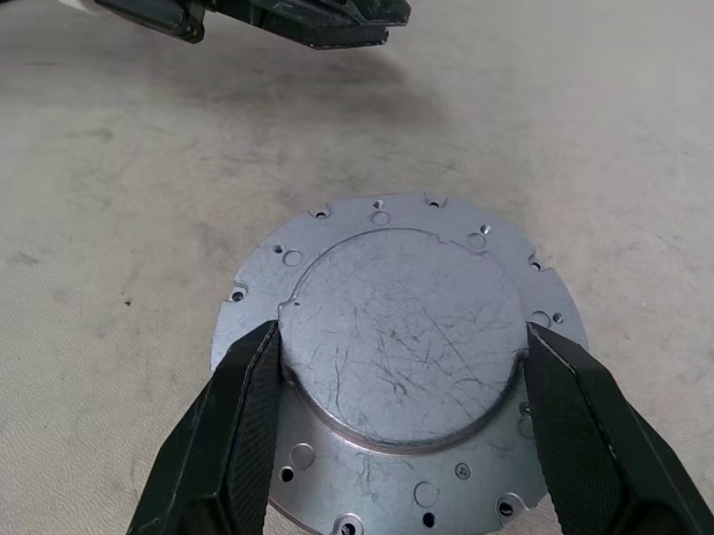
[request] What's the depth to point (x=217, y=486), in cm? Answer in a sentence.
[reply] The depth is 6.2 cm.
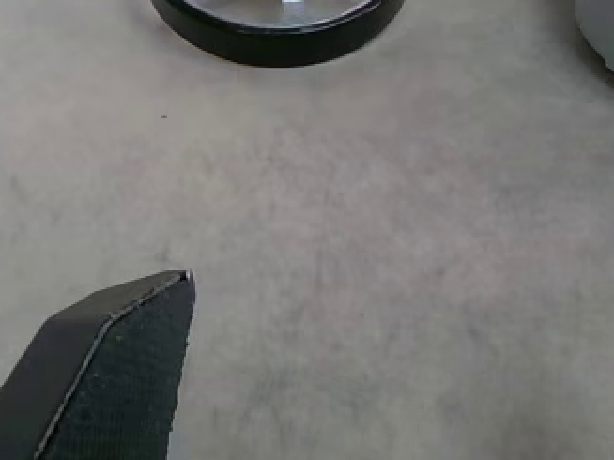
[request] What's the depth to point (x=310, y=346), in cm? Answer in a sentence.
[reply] The depth is 14.0 cm.
